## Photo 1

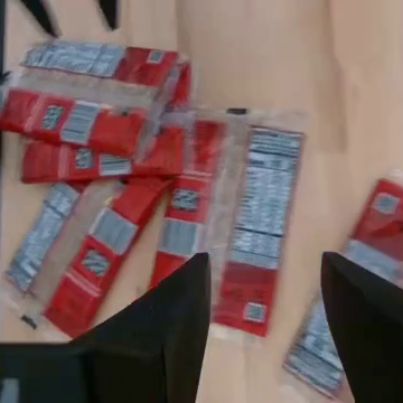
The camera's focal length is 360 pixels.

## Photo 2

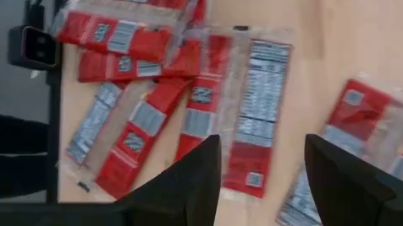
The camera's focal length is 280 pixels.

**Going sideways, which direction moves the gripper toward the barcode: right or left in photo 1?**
Left.

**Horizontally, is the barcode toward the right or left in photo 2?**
Left.

